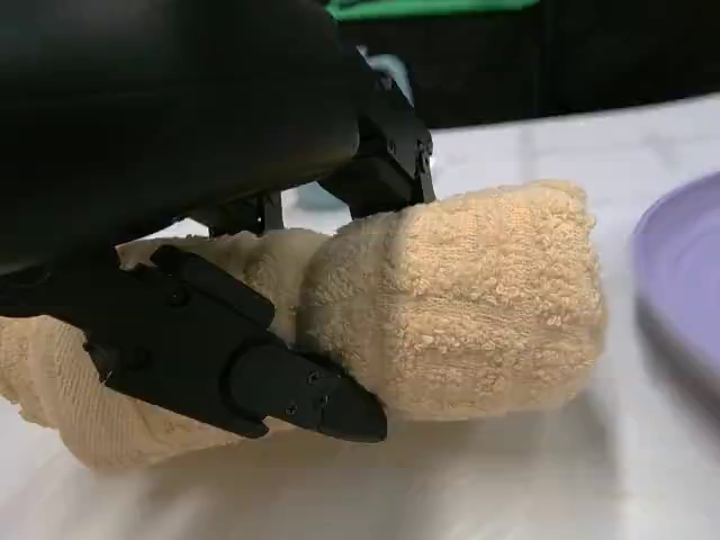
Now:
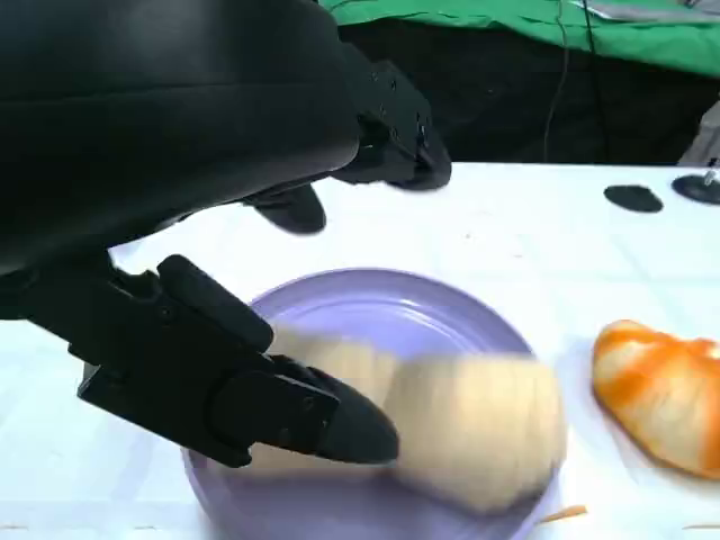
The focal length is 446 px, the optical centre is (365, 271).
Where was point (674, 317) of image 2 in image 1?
out of view
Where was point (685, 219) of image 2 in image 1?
out of view
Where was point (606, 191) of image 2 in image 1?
out of view
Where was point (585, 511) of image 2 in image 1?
out of view
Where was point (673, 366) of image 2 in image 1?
out of view
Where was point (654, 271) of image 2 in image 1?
out of view
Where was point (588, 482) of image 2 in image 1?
out of view
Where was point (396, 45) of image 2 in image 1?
out of view
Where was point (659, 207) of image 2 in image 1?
out of view
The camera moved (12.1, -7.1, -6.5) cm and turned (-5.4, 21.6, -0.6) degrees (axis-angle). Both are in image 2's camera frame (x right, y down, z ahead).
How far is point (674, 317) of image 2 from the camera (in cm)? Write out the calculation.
Match in image 1: out of view, so can't triangulate
Estimated depth ≈ 32.3 cm
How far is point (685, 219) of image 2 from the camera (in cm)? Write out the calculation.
Match in image 1: out of view, so can't triangulate
Estimated depth ≈ 43.3 cm
